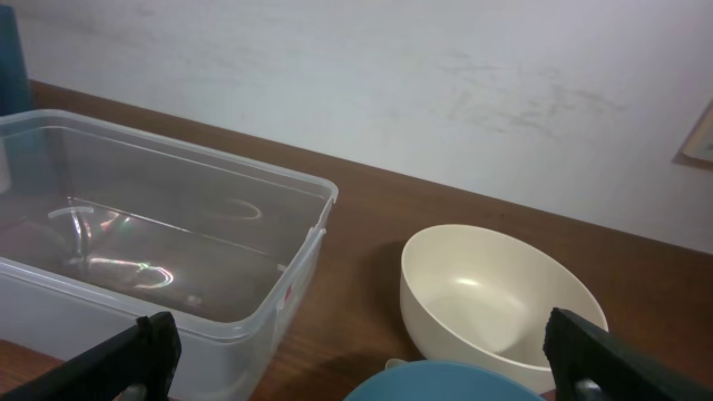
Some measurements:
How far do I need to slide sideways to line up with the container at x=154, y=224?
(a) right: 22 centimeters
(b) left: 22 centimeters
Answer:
(b) left: 22 centimeters
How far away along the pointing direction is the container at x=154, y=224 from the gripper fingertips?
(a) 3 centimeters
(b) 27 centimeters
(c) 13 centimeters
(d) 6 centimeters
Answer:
(b) 27 centimeters
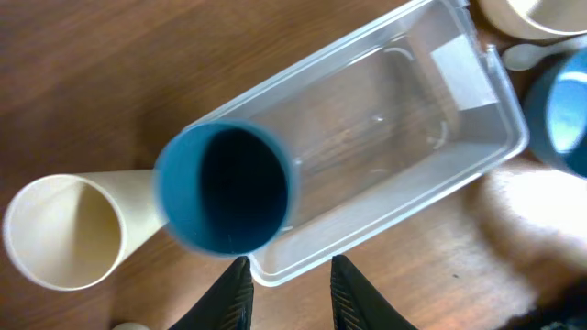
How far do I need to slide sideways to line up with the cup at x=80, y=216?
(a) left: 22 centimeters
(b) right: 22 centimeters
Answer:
(a) left: 22 centimeters
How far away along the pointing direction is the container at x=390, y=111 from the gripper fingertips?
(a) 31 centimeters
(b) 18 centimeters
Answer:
(a) 31 centimeters
